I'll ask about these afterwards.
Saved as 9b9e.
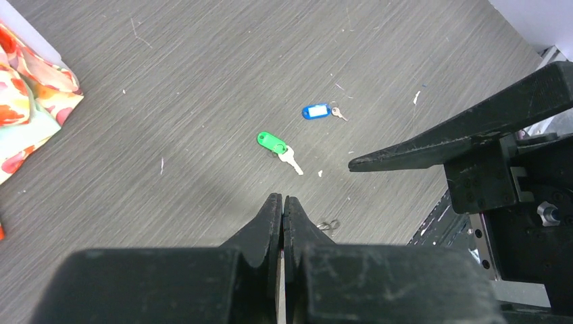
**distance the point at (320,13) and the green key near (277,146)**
25.3 centimetres.

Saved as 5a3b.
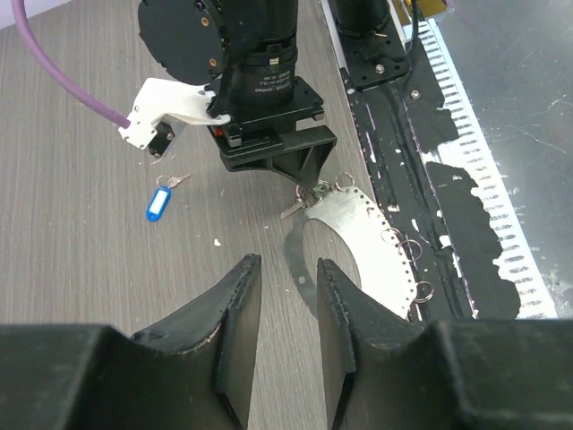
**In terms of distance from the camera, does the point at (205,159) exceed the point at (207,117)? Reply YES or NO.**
YES.

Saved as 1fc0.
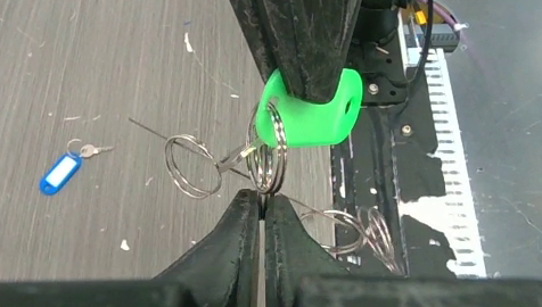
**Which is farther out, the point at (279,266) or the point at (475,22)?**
The point at (475,22).

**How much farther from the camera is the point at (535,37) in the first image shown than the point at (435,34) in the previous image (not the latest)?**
13.3 centimetres.

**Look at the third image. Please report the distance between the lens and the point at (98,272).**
44.0 centimetres.

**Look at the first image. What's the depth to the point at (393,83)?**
52.2 centimetres.

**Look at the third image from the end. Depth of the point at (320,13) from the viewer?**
50.9 centimetres.

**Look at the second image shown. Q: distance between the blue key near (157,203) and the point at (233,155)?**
23.7 centimetres.

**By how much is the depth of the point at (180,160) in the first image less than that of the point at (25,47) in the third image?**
12.0 centimetres.

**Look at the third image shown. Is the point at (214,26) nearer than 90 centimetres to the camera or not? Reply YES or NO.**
YES.

